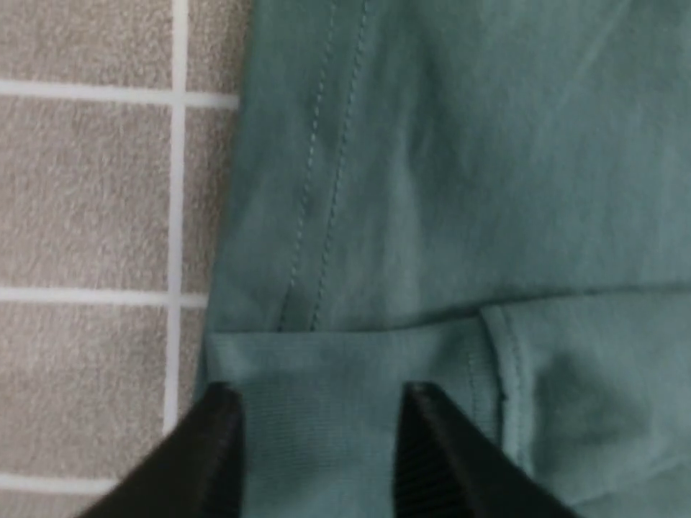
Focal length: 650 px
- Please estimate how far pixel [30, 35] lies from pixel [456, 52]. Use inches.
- Best guess: 3.5 in.
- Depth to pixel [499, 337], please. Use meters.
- Its depth is about 0.148 m.
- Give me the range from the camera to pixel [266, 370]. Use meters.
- I'd say 0.146 m.
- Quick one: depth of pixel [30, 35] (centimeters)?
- Roughly 12.8 cm from the viewpoint.
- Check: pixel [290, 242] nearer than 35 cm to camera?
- yes
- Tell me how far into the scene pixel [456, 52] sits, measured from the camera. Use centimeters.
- It's about 14.2 cm away.
